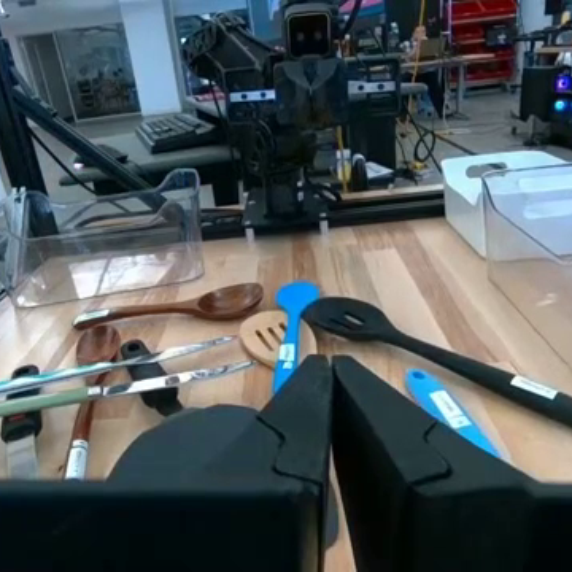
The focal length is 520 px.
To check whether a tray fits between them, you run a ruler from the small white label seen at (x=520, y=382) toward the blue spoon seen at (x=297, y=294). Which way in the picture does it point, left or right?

left

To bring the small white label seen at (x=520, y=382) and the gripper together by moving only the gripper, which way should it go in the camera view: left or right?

right

